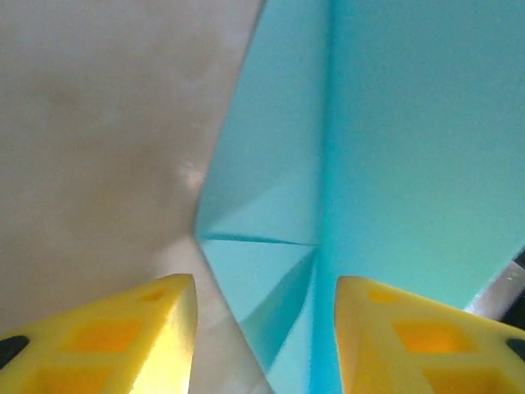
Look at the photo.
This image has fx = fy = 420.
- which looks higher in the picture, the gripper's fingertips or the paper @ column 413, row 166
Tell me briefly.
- The paper @ column 413, row 166 is higher in the picture.
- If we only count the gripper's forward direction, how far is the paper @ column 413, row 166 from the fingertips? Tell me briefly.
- Around 3.5cm to go.
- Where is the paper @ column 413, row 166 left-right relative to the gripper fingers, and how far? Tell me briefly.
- Roughly 4.2cm right.
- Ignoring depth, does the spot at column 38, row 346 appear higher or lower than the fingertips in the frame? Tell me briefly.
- In the frame, the spot at column 38, row 346 appears lower than the fingertips.
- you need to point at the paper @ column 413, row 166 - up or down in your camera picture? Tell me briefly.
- Up, in its own frame.
